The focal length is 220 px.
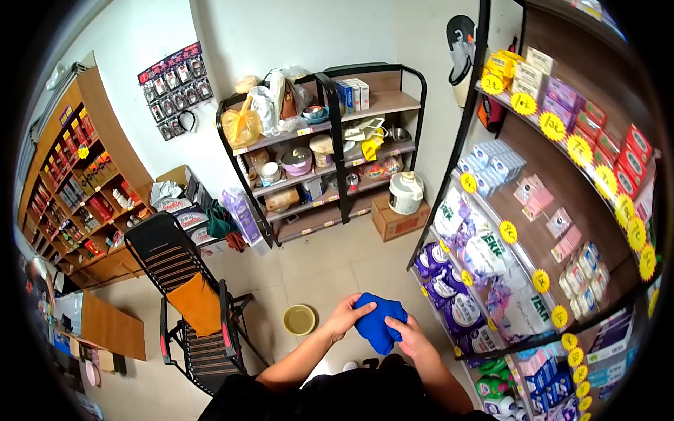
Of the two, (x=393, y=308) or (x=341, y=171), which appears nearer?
(x=393, y=308)

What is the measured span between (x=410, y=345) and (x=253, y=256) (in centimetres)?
183.3

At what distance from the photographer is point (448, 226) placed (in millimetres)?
1016

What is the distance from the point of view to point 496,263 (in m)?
0.81

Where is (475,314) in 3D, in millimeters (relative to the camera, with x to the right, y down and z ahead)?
(915, 737, 1131)

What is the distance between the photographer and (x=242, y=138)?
3.610ft

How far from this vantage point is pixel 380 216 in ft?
6.09

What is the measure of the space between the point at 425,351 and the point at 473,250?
0.72 meters

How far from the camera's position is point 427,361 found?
0.38m

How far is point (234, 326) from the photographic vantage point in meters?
1.08

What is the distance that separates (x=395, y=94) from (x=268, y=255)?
1828 millimetres

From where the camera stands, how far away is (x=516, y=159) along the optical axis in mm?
715

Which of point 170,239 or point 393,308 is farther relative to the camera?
point 170,239

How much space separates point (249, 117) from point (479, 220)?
133.3 centimetres

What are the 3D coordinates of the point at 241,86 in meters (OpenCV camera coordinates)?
(-0.654, -0.787, 1.129)

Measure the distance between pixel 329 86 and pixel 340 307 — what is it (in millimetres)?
1171

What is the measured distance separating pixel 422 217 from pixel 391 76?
1257 millimetres

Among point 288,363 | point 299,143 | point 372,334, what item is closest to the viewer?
point 288,363

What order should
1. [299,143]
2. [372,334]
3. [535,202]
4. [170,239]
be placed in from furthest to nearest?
1. [299,143]
2. [170,239]
3. [535,202]
4. [372,334]

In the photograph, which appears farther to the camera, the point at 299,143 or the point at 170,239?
the point at 299,143

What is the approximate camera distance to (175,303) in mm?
1033

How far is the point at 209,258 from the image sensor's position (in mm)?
1894

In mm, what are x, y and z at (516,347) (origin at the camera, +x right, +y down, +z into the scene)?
(974, 785, 694)
